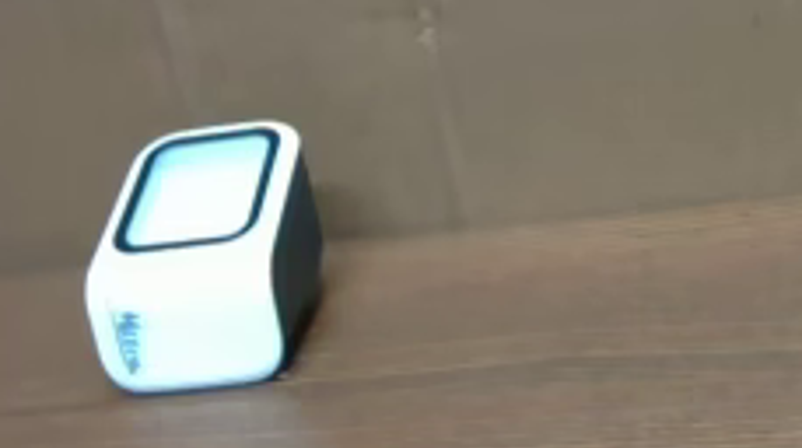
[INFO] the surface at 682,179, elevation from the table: 0.6 in
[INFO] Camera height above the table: 9.9 in
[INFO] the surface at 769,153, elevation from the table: 1.0 in
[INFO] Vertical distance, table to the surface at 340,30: 4.8 in
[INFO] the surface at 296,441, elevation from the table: 0.0 in
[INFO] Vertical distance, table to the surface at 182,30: 5.2 in
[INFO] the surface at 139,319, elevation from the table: 1.6 in
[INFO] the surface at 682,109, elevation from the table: 2.2 in
